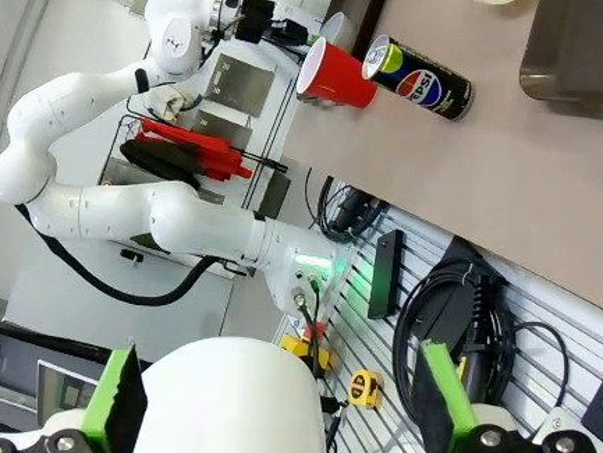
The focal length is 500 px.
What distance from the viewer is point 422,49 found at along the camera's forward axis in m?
0.67

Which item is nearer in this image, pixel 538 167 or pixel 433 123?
pixel 538 167

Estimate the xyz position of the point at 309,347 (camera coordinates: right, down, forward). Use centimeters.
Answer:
(1.8, 23.0, 93.9)

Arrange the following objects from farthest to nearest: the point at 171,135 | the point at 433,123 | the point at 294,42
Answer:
1. the point at 171,135
2. the point at 294,42
3. the point at 433,123

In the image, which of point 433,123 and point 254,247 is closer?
point 433,123

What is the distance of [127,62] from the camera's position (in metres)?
4.29

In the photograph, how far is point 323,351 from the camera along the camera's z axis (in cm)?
96.0

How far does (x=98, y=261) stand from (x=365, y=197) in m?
4.20

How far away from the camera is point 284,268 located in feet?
3.41

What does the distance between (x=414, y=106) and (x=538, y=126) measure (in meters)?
0.26

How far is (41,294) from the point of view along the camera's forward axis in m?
4.50

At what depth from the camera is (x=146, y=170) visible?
457.6 cm

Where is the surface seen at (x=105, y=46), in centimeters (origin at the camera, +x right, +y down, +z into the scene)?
(-179.6, -165.9, 420.2)

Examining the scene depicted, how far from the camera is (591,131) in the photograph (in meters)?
0.35

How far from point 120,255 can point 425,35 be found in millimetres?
4474

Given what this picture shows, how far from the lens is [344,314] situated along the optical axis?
96.1 centimetres

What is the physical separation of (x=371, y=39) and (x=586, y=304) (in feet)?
2.00

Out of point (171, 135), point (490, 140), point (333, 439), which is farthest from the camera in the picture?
point (171, 135)

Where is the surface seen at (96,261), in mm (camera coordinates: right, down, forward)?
(-1982, 349, 4616)

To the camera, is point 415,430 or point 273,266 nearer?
point 415,430

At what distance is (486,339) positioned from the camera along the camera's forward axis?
558 mm

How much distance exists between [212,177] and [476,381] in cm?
439.1

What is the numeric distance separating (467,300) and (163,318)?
4.57 m
